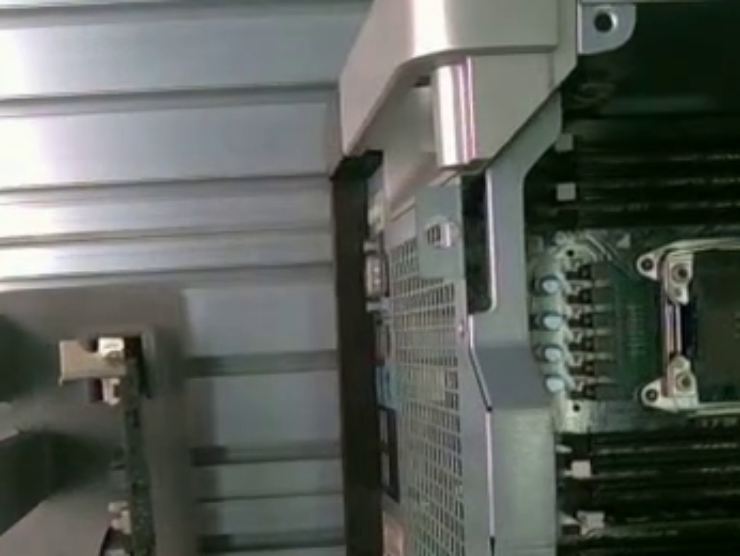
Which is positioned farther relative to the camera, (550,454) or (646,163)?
(646,163)

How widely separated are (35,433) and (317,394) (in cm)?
12.4

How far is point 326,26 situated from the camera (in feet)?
1.272

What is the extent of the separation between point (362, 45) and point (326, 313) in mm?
132

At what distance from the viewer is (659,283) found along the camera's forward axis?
1.260 feet

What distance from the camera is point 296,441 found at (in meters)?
0.370

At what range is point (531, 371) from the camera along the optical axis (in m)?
0.225

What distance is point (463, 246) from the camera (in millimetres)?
234

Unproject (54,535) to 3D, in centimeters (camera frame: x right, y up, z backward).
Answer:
(-13.7, -11.2, -34.5)

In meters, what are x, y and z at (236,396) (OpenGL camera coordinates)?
(-0.059, -0.053, -0.368)

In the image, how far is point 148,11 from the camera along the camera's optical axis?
1.235ft

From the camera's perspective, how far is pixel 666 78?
327 mm

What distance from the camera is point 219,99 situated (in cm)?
37.8

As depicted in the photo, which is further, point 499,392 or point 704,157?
point 704,157

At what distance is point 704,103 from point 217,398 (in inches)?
9.39

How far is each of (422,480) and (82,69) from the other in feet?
0.760
